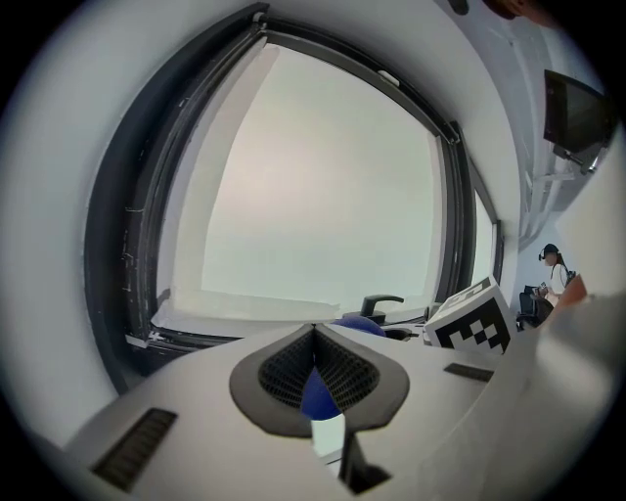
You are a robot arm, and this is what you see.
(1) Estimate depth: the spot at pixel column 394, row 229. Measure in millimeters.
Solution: About 360 millimeters from the camera.
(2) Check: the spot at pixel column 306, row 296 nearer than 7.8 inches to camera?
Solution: no
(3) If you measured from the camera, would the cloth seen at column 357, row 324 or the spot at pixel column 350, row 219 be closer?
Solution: Pretty sure it's the cloth seen at column 357, row 324.
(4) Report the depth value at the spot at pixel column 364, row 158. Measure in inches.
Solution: About 12.5 inches.
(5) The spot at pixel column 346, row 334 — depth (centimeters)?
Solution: Roughly 8.9 centimeters.
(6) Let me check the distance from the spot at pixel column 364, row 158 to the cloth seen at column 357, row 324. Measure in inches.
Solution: About 14.2 inches apart.
